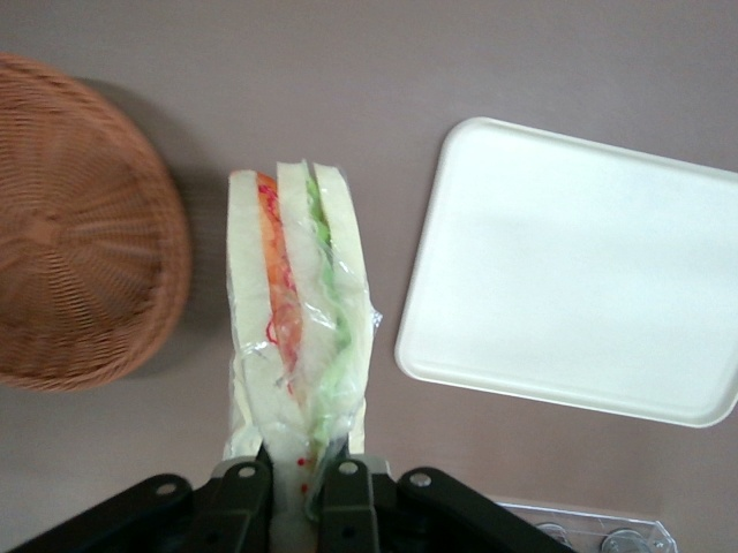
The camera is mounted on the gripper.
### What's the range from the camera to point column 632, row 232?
It's about 440 mm away.

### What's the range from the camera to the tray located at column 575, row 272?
It's about 451 mm away.

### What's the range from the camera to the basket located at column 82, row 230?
It's about 418 mm away.

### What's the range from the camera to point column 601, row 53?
It's about 393 mm away.

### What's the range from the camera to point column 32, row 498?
It's about 526 mm away.

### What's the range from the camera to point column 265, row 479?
It's about 112 mm away.

